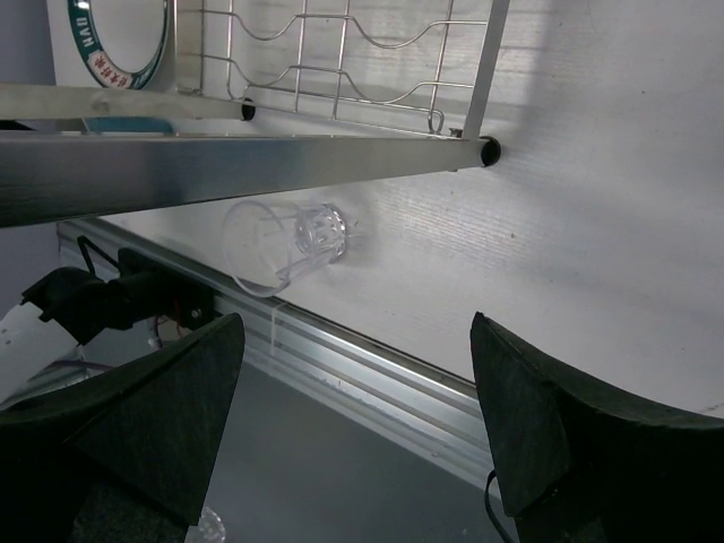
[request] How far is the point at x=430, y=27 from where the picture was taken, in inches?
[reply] 13 in
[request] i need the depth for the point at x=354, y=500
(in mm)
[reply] 513 mm
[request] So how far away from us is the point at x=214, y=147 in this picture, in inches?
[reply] 5 in
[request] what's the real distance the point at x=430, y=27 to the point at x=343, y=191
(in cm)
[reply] 16 cm
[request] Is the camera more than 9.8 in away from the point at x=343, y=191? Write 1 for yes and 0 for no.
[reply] 1
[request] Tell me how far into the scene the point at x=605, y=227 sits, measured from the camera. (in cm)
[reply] 31 cm
